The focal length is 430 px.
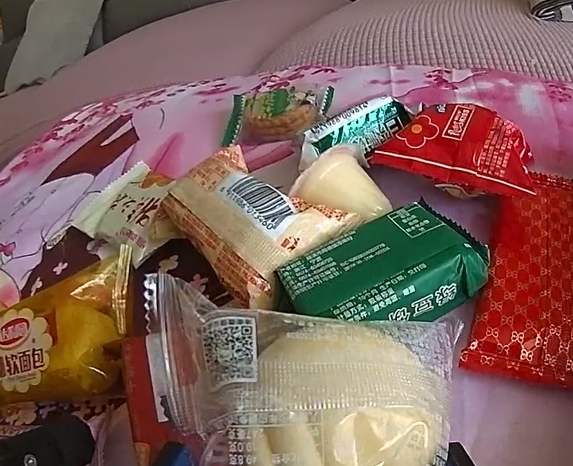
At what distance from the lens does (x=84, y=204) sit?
0.950 feet

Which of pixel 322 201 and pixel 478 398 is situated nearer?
pixel 478 398

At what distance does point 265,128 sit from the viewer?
29.2cm

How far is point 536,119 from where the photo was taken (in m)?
0.249

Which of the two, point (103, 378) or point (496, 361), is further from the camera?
point (103, 378)

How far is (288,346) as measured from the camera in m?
0.103

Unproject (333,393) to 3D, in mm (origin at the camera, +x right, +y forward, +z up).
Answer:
(11, 96, -38)

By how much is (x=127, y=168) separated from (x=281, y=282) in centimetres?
20.2

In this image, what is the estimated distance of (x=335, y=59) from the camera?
1.413ft

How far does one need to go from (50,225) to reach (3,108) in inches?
38.09

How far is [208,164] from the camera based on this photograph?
0.656ft

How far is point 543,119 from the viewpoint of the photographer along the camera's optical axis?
0.809 feet

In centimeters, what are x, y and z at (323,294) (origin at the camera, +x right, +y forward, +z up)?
(1.3, 14.6, -2.1)

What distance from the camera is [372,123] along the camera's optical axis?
0.704ft

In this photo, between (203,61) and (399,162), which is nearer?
(399,162)

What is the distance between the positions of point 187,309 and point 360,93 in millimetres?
258

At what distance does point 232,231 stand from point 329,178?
0.050 metres

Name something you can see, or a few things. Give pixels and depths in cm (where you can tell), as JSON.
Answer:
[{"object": "clear-wrapped bun", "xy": [336, 415]}, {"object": "dark red packet", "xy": [146, 394], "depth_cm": 12.8}]
